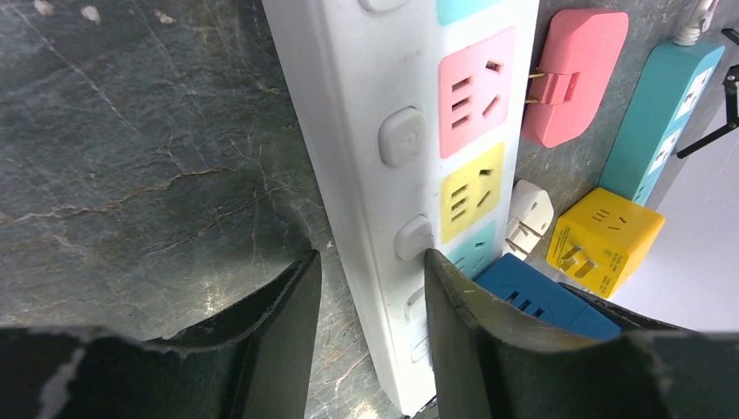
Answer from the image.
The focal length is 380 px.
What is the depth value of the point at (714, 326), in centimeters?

60.0 centimeters

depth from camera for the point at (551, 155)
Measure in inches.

9.7 inches

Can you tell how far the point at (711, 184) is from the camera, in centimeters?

55.6 centimeters

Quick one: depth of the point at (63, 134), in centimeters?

8.4 centimeters

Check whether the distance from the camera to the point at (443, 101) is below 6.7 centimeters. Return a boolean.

False

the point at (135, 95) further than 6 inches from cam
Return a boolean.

False

